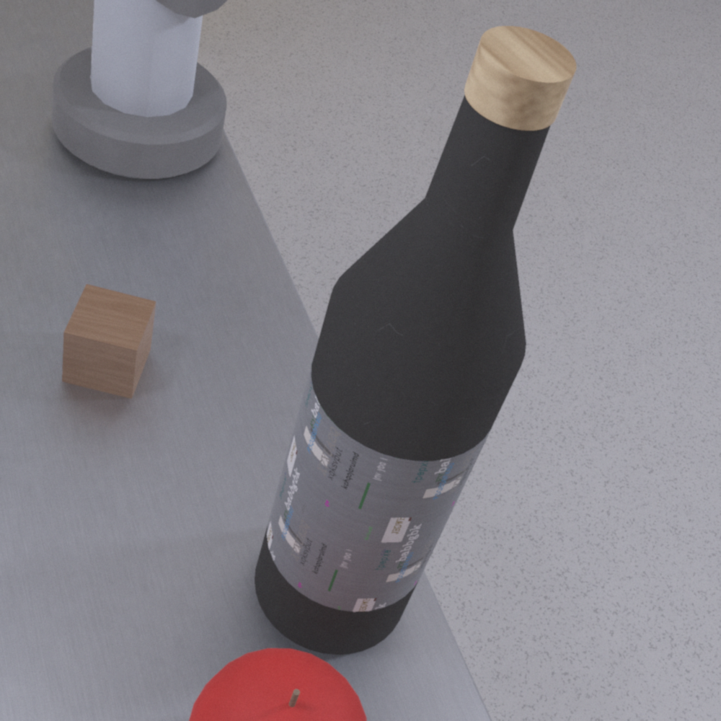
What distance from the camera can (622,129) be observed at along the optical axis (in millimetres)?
2164

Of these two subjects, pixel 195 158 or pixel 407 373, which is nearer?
pixel 407 373

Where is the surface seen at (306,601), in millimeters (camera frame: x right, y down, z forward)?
(-24, 108, 490)

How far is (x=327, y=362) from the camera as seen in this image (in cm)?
40.5

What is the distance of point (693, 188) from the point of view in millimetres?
2075

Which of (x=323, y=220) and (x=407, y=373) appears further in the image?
(x=323, y=220)

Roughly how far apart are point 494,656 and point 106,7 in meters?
0.899

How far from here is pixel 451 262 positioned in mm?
365

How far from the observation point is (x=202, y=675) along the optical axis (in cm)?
49.4

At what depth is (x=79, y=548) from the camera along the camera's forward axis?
0.525 m

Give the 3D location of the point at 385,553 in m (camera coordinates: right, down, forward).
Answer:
(0.010, 0.080, 0.455)

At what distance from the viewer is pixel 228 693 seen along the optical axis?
426 mm

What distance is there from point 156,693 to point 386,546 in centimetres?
12.7

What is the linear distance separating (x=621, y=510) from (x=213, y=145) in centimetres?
94.5

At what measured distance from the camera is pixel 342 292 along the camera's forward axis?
39.8 centimetres

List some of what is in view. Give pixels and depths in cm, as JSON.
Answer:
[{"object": "bottle", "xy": [412, 368], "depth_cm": 38.0}]

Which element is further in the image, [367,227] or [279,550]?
[367,227]
